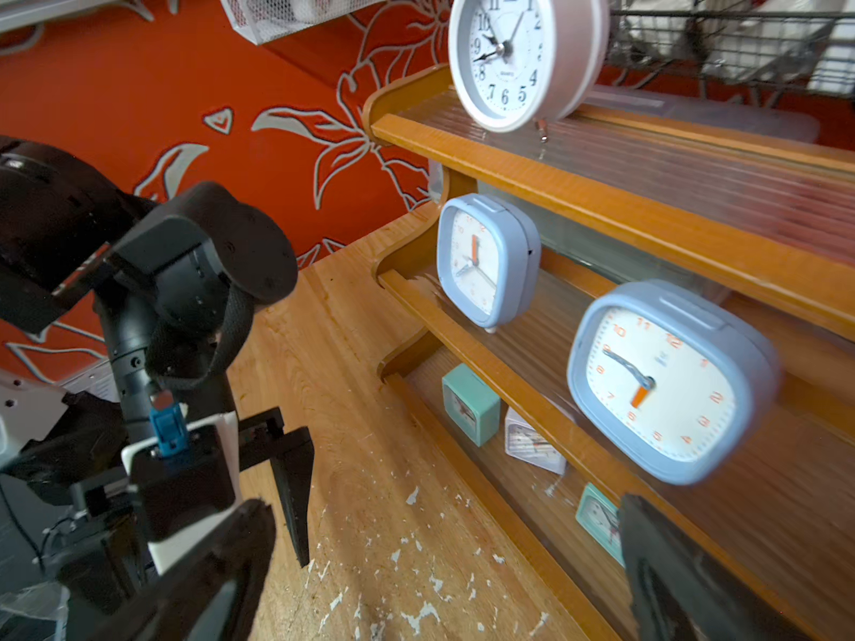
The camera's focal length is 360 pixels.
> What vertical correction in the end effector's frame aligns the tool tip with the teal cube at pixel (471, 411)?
15.6 cm down
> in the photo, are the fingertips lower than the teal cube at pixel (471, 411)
yes
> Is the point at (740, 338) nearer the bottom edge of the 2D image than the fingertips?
no
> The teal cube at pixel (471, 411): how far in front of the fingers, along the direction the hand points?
roughly 21.9 cm
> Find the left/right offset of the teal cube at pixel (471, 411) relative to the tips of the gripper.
2.6 cm right
